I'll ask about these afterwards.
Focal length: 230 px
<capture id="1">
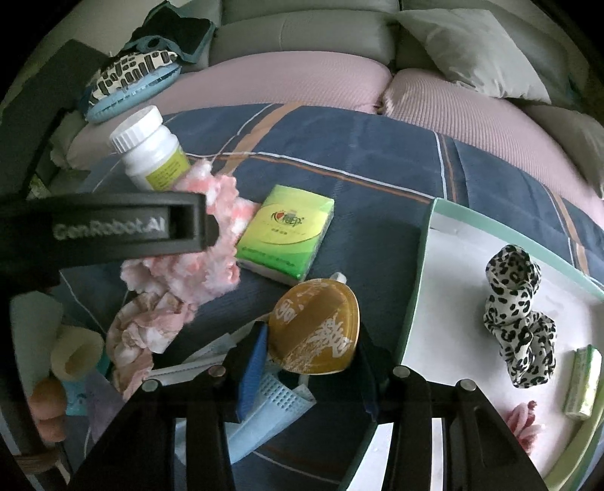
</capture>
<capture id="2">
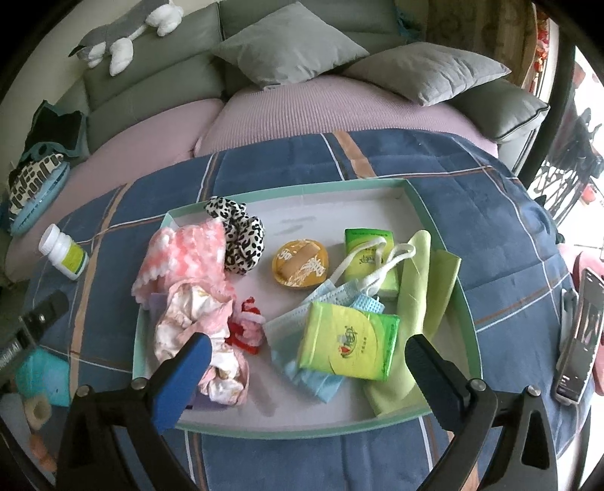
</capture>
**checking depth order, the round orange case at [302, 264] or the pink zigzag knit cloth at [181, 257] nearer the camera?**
the pink zigzag knit cloth

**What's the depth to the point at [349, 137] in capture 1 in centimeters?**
21.9 cm

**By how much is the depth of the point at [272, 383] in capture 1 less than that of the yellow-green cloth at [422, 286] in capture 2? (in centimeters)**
6.8 cm

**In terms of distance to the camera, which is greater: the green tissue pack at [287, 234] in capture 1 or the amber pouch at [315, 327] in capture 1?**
the green tissue pack

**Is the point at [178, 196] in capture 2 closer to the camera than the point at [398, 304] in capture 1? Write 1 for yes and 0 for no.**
0

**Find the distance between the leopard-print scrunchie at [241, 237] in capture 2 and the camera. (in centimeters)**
20.1 cm

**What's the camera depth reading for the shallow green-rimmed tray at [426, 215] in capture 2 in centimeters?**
21.5 cm

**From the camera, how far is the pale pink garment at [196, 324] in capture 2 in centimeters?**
14.3 cm

